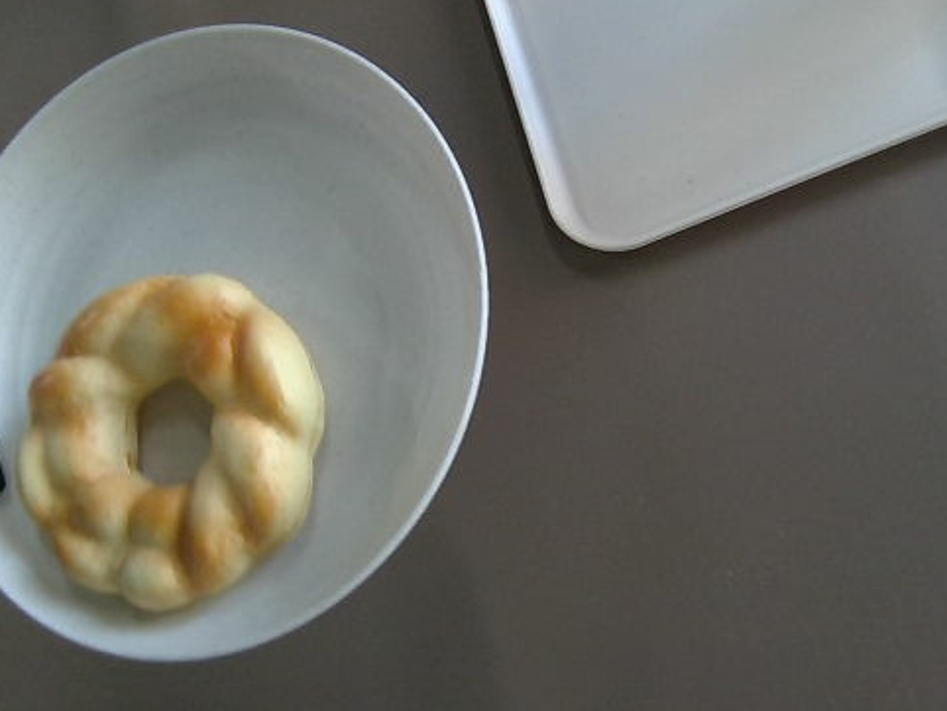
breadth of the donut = 75 mm
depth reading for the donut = 205 mm
